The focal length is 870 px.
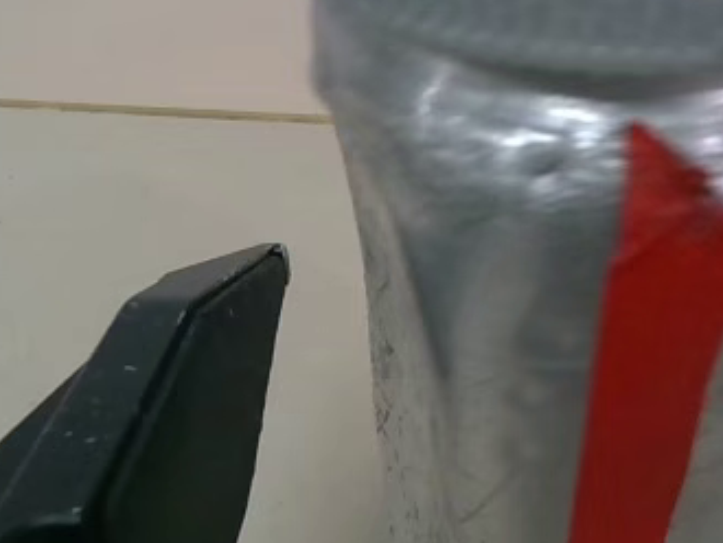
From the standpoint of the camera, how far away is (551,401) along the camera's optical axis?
0.065m

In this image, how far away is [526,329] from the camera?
0.063m

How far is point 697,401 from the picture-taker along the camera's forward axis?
0.065m

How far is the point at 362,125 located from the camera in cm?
6.3

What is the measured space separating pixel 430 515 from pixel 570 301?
1.40 inches

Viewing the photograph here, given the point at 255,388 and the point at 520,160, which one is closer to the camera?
the point at 520,160

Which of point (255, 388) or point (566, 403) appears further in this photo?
point (255, 388)

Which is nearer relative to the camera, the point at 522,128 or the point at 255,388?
the point at 522,128

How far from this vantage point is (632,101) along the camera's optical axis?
54 mm

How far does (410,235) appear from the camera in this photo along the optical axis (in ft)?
0.212

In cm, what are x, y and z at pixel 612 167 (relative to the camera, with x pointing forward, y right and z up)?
(5.5, 1.6, 0.7)

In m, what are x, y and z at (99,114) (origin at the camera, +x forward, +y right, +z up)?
(0.235, -0.067, 0.041)

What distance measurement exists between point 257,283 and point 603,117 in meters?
0.046

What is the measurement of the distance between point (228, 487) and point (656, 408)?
40 millimetres

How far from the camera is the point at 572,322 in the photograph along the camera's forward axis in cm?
6.1

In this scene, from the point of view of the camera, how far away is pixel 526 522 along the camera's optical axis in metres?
0.075

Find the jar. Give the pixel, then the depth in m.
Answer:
[603,421], 0.065 m
